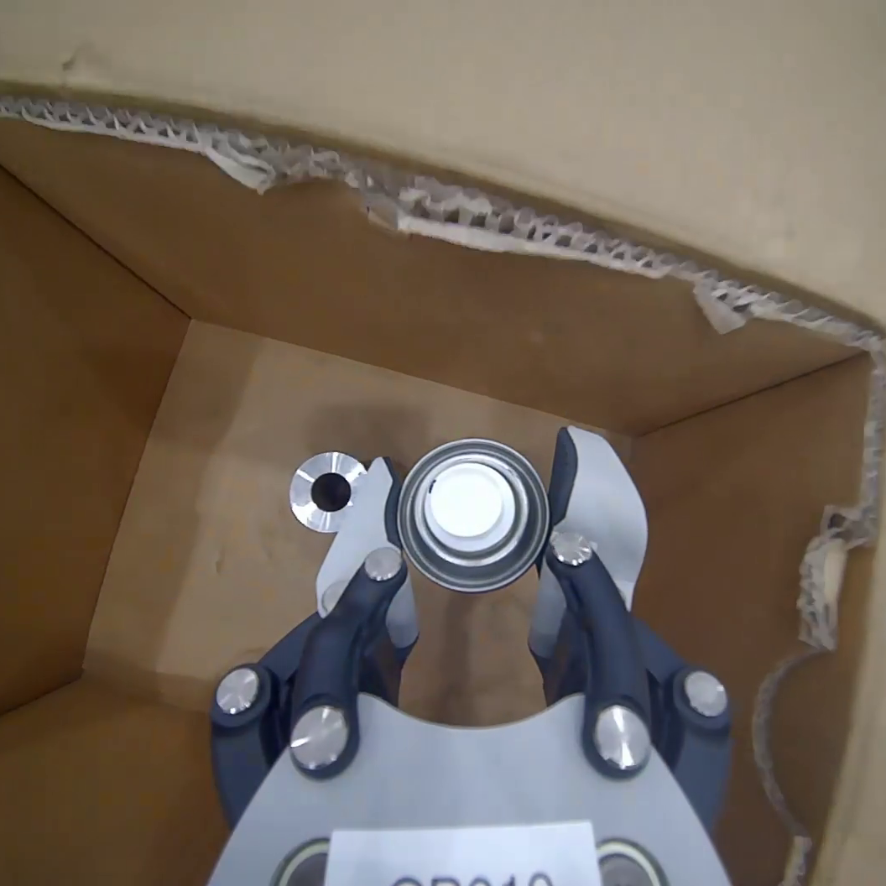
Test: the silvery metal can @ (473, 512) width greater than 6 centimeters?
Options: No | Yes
No
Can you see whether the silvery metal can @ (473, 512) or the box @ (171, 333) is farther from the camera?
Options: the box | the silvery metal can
the box
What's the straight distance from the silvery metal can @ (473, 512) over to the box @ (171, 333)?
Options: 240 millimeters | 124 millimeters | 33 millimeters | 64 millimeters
240 millimeters
